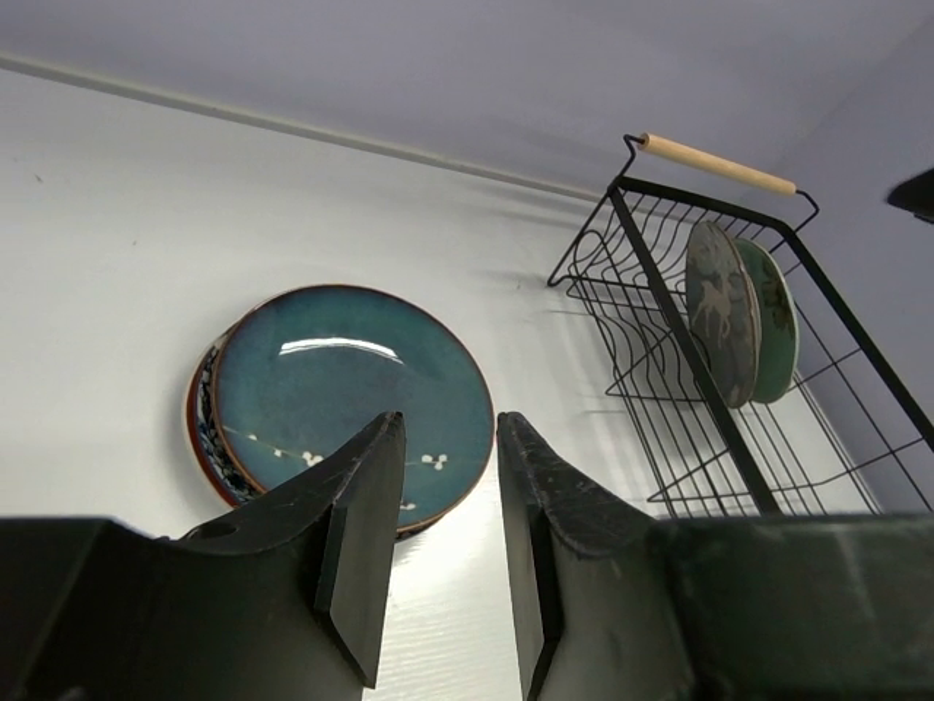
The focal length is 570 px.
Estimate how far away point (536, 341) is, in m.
0.618
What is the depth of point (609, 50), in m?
0.686
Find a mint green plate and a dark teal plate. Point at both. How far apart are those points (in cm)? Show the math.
Mint green plate: pixel (774, 295), depth: about 57.2 cm
Dark teal plate: pixel (329, 357), depth: about 45.8 cm
Gap in the image plane: about 42.4 cm
Depth gap = 57.2 - 45.8 = 11.4 cm
Straight-line distance = sqrt(gap in the image plane^2 + depth gap^2) = sqrt(42.4^2 + 11.4^2) = 43.9 cm
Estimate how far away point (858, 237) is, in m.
0.810
